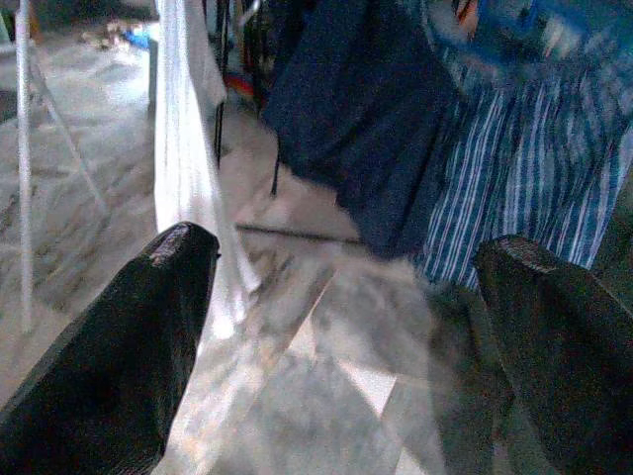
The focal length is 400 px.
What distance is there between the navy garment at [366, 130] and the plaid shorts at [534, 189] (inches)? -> It's about 8.9 in.
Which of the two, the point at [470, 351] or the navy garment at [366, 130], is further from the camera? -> The farther one is the point at [470, 351].
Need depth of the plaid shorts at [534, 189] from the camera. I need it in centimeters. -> About 50.3 cm.
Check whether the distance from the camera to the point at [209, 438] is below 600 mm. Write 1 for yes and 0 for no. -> 0
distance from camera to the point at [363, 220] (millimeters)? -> Roughly 568 mm.
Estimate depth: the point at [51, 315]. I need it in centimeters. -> Close to 93.4 cm.
